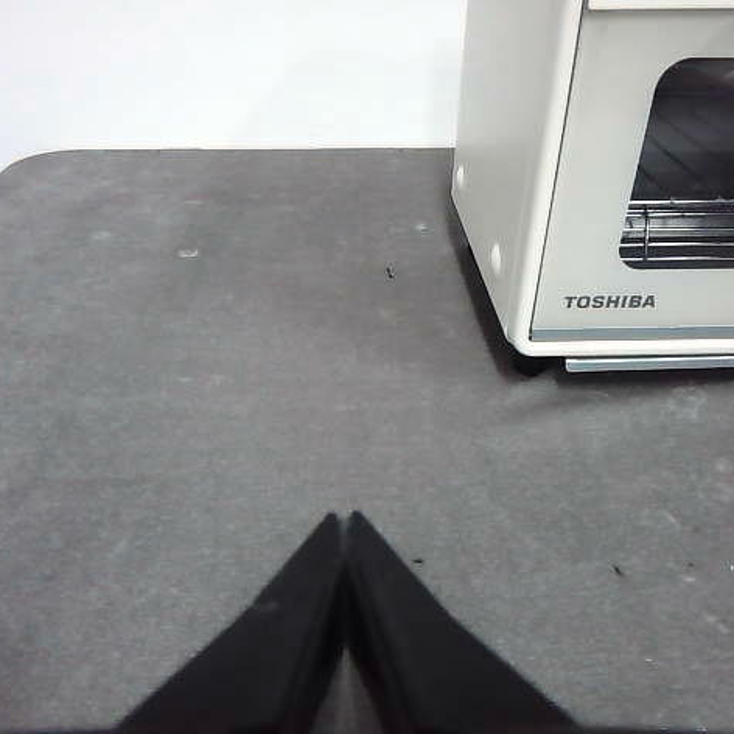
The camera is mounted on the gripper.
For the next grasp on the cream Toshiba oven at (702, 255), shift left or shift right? Right.
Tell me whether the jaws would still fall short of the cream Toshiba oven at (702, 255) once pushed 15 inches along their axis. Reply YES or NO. NO.
